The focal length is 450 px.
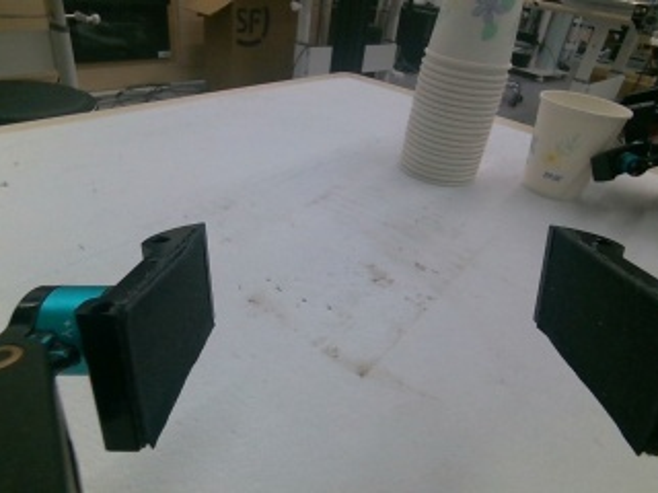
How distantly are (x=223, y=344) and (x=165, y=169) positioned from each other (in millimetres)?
197

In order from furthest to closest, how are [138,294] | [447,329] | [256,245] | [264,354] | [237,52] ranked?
[237,52], [256,245], [447,329], [264,354], [138,294]

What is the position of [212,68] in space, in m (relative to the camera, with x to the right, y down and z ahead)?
(-0.689, -1.055, 2.645)

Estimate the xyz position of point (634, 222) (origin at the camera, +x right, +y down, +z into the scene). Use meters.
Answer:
(0.264, -0.021, 0.380)

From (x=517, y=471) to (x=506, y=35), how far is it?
303mm

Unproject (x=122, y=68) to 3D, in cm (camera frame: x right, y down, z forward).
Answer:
(-116.6, -100.4, 251.7)

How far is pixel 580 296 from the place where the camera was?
0.09m

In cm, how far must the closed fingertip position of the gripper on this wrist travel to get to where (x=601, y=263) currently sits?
5.0

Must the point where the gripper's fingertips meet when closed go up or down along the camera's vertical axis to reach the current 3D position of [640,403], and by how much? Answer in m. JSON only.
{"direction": "down", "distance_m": 0.019}

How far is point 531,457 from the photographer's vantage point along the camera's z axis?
0.583ft

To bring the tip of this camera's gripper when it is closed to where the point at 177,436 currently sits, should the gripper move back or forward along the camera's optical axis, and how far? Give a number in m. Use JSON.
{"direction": "forward", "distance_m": 0.054}

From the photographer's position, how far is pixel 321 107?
0.54 meters

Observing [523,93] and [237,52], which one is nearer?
[237,52]

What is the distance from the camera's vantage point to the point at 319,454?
168 millimetres

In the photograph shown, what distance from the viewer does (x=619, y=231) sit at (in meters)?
0.36

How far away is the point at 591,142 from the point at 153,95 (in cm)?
257.6

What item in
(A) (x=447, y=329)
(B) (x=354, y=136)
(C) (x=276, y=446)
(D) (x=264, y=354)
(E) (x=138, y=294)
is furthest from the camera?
(B) (x=354, y=136)

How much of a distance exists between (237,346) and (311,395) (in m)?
0.04

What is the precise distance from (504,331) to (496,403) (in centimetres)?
5.2

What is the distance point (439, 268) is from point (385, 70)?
8.719ft

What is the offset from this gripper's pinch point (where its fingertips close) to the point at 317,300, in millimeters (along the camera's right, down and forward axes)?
(-17, 22, 129)

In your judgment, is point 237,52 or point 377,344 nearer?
point 377,344

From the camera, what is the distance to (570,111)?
0.35 metres

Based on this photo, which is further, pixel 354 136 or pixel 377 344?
pixel 354 136

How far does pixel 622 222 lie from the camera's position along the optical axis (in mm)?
377

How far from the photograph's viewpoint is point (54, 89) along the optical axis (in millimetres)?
1129

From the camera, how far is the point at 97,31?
7.714ft
